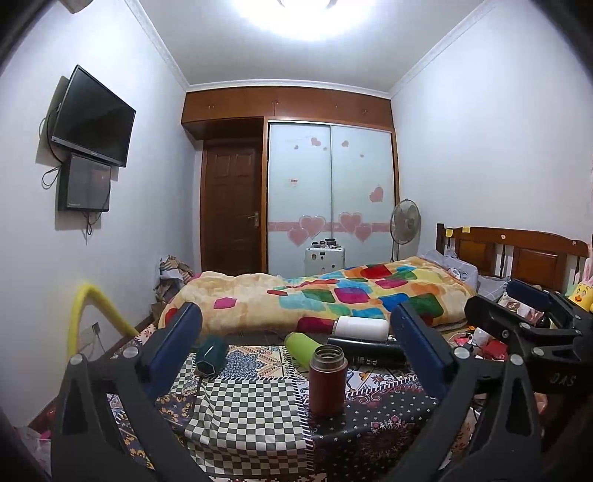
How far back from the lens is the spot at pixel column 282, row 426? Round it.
Approximately 27 cm.
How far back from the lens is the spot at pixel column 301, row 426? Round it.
Approximately 27 cm.
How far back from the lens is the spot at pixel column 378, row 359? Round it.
Approximately 42 cm.
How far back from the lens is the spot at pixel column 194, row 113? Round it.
Approximately 221 cm.
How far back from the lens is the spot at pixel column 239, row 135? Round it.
Approximately 283 cm.
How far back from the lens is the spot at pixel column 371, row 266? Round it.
Approximately 141 cm.
